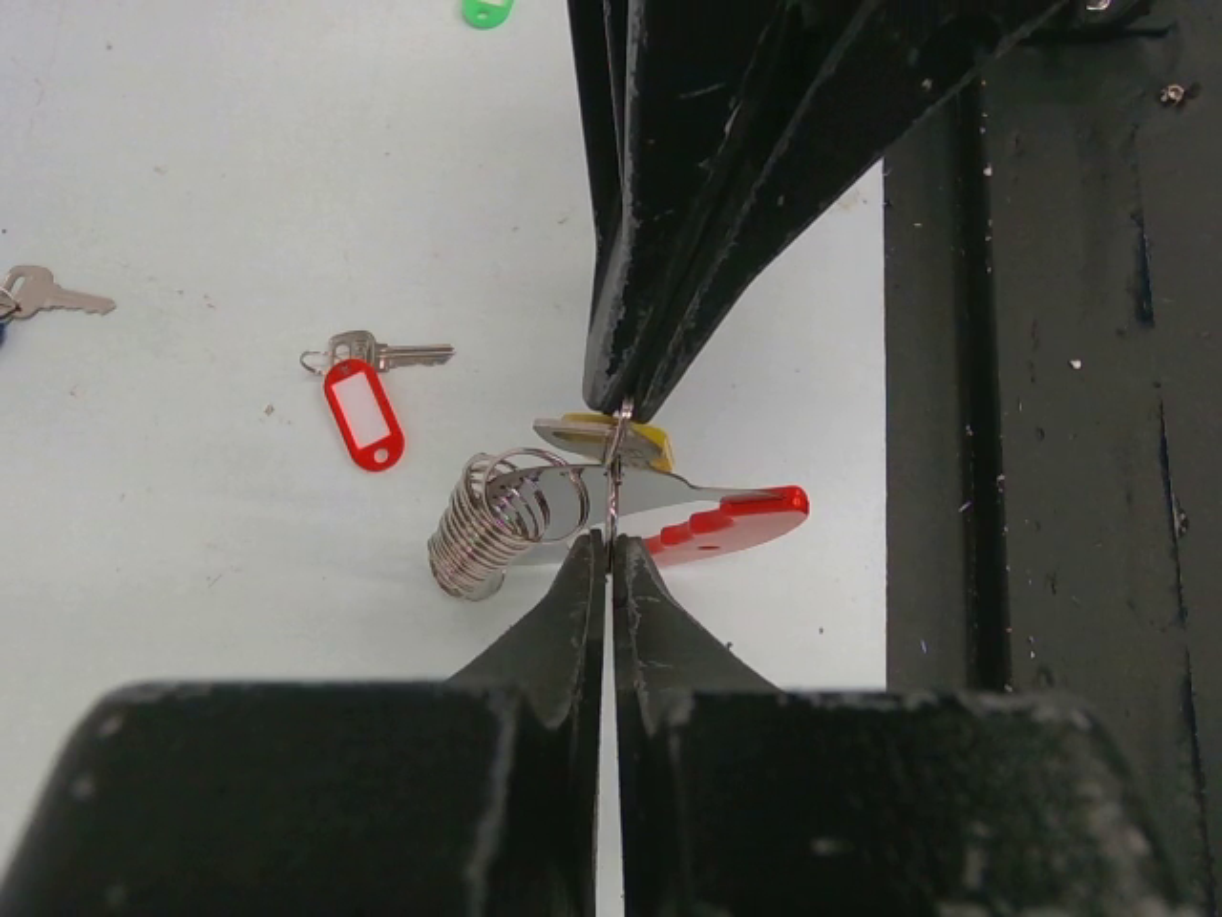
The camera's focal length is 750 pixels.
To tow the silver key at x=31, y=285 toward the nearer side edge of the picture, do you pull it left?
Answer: Yes
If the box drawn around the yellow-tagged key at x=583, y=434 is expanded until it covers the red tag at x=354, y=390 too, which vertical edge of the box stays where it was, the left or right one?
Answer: Right
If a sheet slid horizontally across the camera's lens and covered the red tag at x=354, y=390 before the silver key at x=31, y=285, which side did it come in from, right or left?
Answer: Right
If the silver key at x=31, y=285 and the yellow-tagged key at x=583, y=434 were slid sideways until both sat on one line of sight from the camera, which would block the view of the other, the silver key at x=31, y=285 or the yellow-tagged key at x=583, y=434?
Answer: The yellow-tagged key
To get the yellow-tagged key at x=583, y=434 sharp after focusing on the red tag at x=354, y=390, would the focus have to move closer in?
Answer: Yes
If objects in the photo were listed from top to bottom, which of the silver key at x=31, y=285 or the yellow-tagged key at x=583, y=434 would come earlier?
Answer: The silver key
